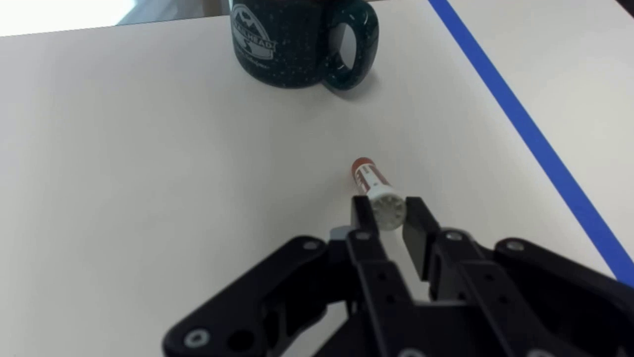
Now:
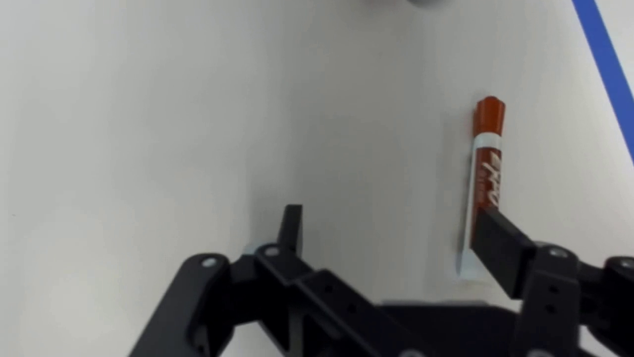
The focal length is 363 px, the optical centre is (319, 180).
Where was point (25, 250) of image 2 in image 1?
out of view
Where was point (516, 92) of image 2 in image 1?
[447, 155]
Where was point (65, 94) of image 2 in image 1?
[56, 234]
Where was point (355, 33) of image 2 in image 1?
[300, 133]
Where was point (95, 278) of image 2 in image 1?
out of view
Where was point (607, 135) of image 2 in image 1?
[532, 176]
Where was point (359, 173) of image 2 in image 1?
hidden
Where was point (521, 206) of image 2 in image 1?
hidden
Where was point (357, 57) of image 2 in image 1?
[306, 152]
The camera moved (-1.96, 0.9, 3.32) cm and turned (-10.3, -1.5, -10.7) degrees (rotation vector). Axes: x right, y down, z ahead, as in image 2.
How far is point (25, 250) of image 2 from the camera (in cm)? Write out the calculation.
Same point in image 1: out of view, so can't triangulate
Depth ≈ 17.5 cm
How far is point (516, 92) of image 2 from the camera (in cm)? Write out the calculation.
Same point in image 1: (447, 155)
Lens distortion: small
Corrected for the turn = (447, 155) rotated by (10.3, 1.5, 10.7) degrees = (470, 114)
Shift in x = 470 − 516 = -46 px
Pixels from centre = 470 − 319 = 151 px
Depth = (focal length × move right − pixels from centre × move ahead) / shift = (363 × (-1.96) − 151 × 3.32) / (-46) = (-711.48 − 501.32) / (-46) = -1212.8 / (-46) = 26.4 cm
